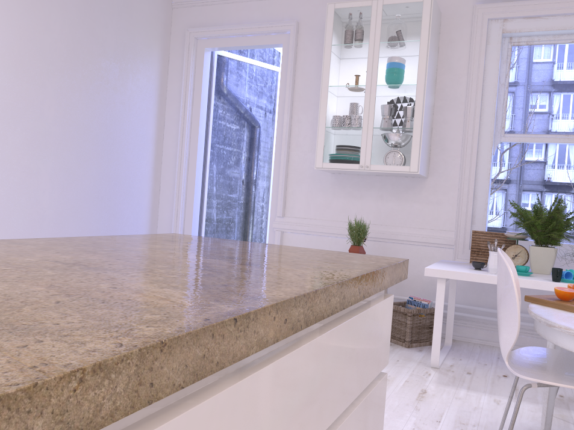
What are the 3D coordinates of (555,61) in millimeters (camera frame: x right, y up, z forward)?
(2024, 1160, 4020)

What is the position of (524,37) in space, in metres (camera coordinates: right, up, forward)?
(1.83, 1.37, 4.09)

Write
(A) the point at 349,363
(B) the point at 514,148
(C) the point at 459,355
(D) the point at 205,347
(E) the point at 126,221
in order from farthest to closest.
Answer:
1. (B) the point at 514,148
2. (E) the point at 126,221
3. (C) the point at 459,355
4. (A) the point at 349,363
5. (D) the point at 205,347

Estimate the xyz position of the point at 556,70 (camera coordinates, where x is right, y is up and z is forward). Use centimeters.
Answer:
(203, 109, 401)

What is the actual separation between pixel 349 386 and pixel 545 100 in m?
3.87

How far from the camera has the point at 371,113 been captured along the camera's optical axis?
13.2 feet

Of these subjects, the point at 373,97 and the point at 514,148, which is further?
the point at 514,148

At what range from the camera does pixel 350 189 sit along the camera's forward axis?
4.51m

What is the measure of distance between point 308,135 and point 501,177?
12.0ft

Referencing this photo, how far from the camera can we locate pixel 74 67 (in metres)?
4.22

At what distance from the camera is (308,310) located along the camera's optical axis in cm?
66

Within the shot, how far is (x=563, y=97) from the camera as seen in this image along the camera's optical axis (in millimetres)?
3993

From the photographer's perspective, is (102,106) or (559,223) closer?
(559,223)

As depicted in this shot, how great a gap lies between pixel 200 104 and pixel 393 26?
2057 mm

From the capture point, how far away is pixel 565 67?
13.1ft

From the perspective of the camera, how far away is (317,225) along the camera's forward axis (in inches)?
181

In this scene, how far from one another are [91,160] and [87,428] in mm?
4429

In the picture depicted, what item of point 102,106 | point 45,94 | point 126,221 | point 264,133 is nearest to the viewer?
point 45,94

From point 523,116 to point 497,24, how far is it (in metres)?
0.73

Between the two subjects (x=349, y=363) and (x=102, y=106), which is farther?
(x=102, y=106)

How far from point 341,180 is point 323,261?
11.6 ft

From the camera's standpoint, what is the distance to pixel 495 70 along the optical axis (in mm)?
4087

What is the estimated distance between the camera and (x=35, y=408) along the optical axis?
0.29m
